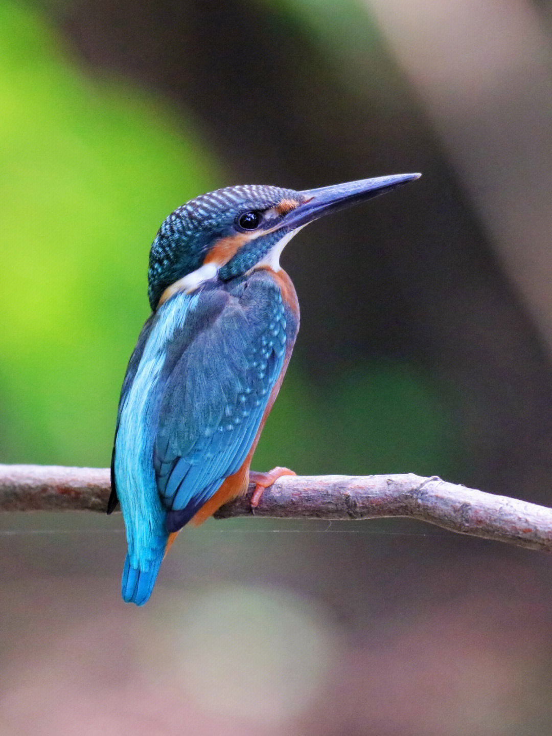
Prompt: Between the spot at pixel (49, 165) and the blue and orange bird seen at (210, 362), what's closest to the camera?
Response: the blue and orange bird seen at (210, 362)

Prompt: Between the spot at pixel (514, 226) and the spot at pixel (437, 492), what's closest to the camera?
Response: the spot at pixel (437, 492)

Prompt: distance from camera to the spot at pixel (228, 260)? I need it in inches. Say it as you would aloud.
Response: thirteen inches

